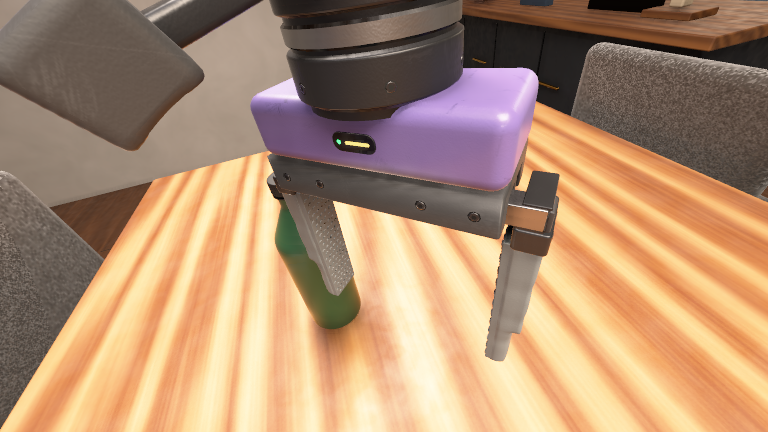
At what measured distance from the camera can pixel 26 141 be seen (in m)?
2.19

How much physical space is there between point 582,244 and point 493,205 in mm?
440

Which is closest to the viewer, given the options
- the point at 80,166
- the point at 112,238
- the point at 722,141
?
the point at 722,141

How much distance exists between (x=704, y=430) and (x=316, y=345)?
39.3 centimetres

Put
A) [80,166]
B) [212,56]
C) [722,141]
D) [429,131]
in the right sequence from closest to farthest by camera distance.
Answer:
[429,131]
[722,141]
[212,56]
[80,166]

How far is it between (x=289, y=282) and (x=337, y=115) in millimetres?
418

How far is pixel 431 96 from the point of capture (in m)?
0.10

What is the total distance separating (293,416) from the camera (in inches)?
12.87

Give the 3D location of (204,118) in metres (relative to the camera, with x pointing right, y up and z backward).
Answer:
(-1.445, 0.785, -2.431)

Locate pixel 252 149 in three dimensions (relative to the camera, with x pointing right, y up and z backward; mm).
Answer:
(-1167, 590, -2681)

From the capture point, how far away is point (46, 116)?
7.028ft

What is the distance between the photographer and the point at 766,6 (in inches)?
40.94

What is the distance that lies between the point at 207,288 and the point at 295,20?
0.51 meters

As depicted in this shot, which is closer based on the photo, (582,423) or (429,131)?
(429,131)

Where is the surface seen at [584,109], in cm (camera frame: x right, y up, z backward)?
(53.6, 28.5, -80.7)

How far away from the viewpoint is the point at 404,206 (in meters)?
0.12

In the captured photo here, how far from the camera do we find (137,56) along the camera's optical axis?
55 millimetres

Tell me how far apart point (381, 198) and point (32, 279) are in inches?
35.03

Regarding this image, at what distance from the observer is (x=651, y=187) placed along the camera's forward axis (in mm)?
528

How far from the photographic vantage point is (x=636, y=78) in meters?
0.66

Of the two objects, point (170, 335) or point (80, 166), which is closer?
point (170, 335)

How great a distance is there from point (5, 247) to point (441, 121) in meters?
0.91

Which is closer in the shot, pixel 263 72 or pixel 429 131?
pixel 429 131
